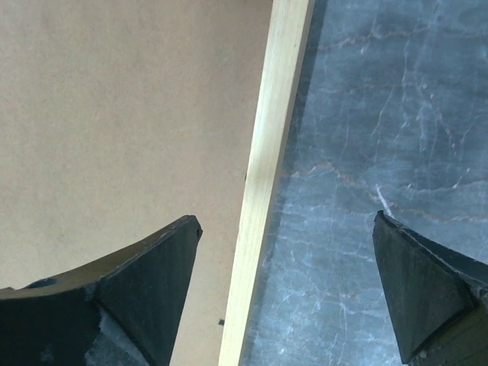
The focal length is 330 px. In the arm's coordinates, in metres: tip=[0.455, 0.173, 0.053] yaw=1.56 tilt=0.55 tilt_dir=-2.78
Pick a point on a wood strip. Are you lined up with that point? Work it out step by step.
Wood strip: pixel (288, 27)
Where the gripper would land: (301, 186)
Error right in the image ≈ -0.005 m
Error up in the image ≈ 0.082 m
Image right, in the arm's axes = (cos(yaw), sin(yaw)) = (cos(1.56), sin(1.56)) = (0.011, 1.000)
Image up, in the arm's axes = (-sin(yaw), cos(yaw)) = (-1.000, 0.011)
Move = error right · image right + error up · image up = -0.005 · (0.011, 1.000) + 0.082 · (-1.000, 0.011) = (-0.082, -0.004) m
New position = tip + move = (0.455, 0.173) + (-0.082, -0.004) = (0.373, 0.169) m
Distance to move = √((-0.082)² + (-0.004)²) = 0.082 m
Lined up (within 0.02 m)? 0.082 ≥ 0.02, so no
